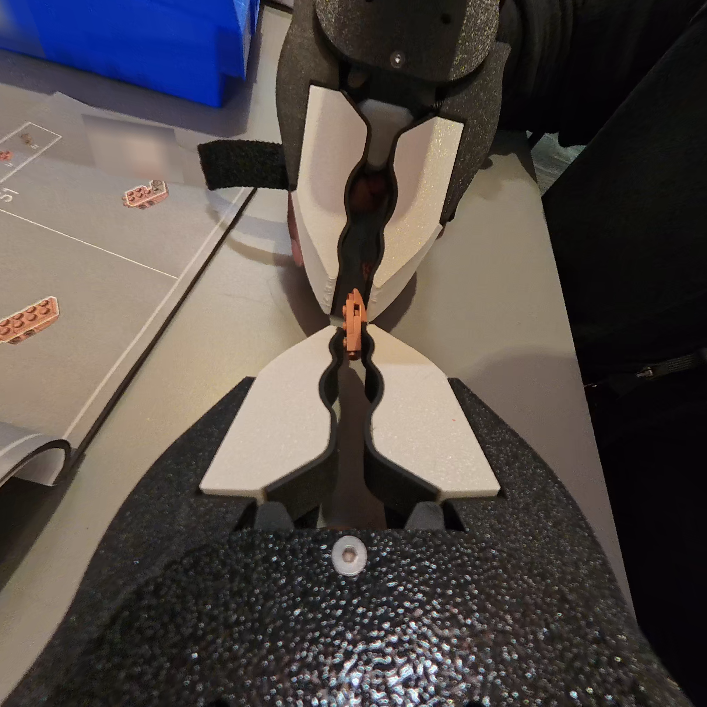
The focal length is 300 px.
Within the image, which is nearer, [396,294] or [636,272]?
[396,294]

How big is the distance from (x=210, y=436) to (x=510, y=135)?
0.439m

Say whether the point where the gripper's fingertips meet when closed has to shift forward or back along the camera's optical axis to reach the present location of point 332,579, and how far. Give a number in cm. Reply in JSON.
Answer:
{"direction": "back", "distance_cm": 9.7}

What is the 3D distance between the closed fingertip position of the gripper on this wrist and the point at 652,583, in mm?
213

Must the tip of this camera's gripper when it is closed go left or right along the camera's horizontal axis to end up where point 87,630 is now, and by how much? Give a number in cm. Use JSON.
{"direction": "left", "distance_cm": 3.9}

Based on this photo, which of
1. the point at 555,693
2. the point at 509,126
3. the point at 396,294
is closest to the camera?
the point at 555,693

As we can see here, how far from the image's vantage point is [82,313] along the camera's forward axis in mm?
139

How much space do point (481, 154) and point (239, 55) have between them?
0.175 m

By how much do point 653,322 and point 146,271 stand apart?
301 millimetres

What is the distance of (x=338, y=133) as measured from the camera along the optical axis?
12.5 centimetres

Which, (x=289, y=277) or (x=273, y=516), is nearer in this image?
(x=273, y=516)

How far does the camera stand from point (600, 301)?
22.6cm

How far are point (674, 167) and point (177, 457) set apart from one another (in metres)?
0.314

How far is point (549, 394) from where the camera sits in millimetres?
209

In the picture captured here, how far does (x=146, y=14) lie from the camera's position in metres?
0.170

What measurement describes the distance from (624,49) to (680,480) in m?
0.330

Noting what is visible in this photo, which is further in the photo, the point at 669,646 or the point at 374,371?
the point at 669,646

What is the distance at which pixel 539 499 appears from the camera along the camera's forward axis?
61mm

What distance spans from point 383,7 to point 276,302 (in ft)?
0.434

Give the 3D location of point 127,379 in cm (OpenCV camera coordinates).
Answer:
(-10.5, 1.2, 13.7)

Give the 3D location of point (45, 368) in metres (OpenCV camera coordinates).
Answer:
(-0.131, 0.006, 0.126)

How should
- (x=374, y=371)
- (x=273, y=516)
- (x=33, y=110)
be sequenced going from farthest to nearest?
(x=33, y=110) > (x=374, y=371) > (x=273, y=516)

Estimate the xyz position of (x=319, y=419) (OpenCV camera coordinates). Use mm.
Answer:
(-9, 18, 79)

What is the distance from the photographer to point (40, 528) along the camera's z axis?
0.110m

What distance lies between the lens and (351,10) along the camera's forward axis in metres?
0.114

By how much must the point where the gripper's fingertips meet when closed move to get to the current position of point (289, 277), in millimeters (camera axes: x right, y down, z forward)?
(-39, -36, 41)

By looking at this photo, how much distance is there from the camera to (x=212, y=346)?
154 millimetres
